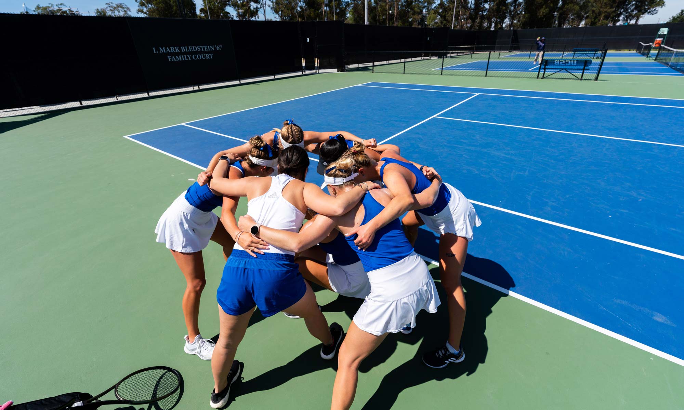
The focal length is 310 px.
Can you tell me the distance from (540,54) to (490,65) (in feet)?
18.9

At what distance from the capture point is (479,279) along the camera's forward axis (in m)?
3.88

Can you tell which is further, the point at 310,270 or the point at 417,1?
the point at 417,1

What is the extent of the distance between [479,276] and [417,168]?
76.9 inches

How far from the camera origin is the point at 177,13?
65625 millimetres

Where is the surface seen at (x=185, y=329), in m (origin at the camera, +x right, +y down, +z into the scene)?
(-1.65, 1.31, 3.31)

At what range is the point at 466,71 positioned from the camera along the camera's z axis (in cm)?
2484

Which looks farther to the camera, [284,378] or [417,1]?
[417,1]

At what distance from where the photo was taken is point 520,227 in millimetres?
4832

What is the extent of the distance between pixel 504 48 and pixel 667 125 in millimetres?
45175

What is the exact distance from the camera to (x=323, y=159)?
120 inches

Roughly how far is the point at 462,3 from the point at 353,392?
86.0m

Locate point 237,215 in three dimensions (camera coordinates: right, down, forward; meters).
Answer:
(-1.88, 0.19, 5.62)

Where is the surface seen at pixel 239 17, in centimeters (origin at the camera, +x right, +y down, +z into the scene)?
(-2209, -4051, 6775)

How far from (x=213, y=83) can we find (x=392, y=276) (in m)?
22.4

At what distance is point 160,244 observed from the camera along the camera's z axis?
4.78 m

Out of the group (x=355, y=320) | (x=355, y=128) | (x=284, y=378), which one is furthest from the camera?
(x=355, y=128)

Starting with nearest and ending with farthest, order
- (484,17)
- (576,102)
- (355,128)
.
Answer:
(355,128), (576,102), (484,17)

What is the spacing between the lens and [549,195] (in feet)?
18.8

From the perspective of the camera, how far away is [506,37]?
47156 mm

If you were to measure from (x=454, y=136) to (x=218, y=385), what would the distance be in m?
8.74

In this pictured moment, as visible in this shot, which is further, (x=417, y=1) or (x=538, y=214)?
(x=417, y=1)

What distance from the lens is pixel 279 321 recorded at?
3.40 metres
